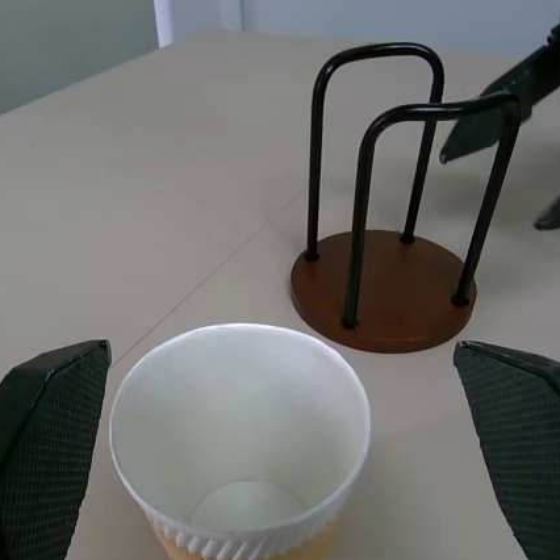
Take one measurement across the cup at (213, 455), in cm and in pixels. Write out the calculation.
Real span: about 7.0 cm
Edges: (111, 416), (342, 504)
Span in the image = sqrt((342 - 111)^2 + (504 - 416)^2) = 247 px
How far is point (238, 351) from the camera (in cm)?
17.9
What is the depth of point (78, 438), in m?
0.086
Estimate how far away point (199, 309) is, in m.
0.316
